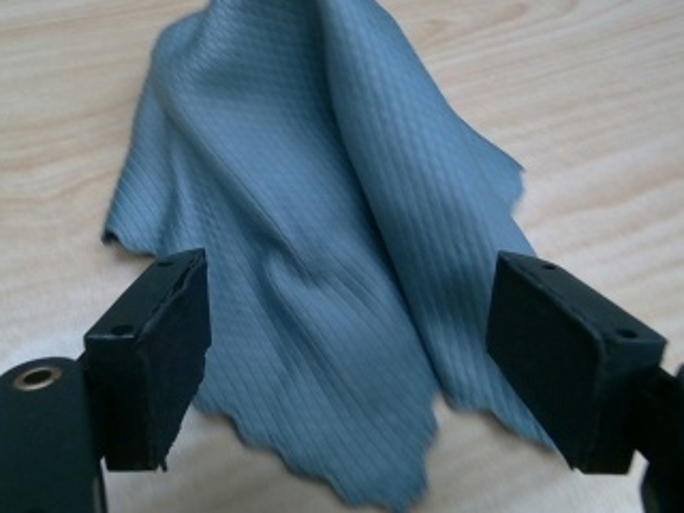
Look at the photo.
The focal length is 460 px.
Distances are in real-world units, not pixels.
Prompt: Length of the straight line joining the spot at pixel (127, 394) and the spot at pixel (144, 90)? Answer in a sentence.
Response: In the real scene, the spot at pixel (127, 394) and the spot at pixel (144, 90) are separated by 123 mm, point to point.

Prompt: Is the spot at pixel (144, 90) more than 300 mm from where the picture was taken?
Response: no

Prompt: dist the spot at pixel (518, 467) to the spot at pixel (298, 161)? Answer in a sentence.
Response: Measured point to point, the spot at pixel (518, 467) and the spot at pixel (298, 161) are 103 mm apart.

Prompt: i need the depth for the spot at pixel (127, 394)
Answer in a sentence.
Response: The distance between the lens and the spot at pixel (127, 394) is 63 mm.

